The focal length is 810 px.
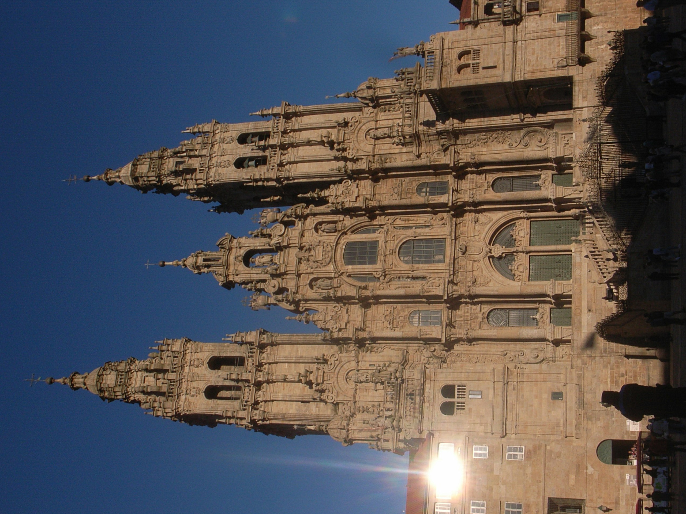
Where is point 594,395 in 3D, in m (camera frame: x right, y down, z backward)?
(10.58, 5.85, -33.83)

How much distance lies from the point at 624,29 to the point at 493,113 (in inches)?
277

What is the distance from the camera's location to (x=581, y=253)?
35.8 m

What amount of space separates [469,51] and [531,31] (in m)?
2.98

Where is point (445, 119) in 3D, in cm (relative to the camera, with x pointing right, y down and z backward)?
(511, -690, -4037)

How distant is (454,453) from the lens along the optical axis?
35767 mm

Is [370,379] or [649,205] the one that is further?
[370,379]

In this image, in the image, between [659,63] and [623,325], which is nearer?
[659,63]

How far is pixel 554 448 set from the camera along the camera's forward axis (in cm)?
3405

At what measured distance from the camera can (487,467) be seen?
35.0 meters

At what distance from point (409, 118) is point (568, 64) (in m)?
8.29

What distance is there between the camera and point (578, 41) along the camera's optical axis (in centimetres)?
3619

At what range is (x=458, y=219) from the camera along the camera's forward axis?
4013 centimetres

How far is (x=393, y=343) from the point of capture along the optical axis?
128 feet

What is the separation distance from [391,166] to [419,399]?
11.9m

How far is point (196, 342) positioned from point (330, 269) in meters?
9.09

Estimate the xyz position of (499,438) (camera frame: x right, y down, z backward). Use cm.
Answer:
(682, 792, -3496)

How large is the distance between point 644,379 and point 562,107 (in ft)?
44.3

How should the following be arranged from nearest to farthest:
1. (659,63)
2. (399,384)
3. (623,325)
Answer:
1. (659,63)
2. (623,325)
3. (399,384)

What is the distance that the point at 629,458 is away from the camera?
32416mm

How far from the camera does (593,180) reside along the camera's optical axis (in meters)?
33.3

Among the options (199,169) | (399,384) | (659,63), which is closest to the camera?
(659,63)
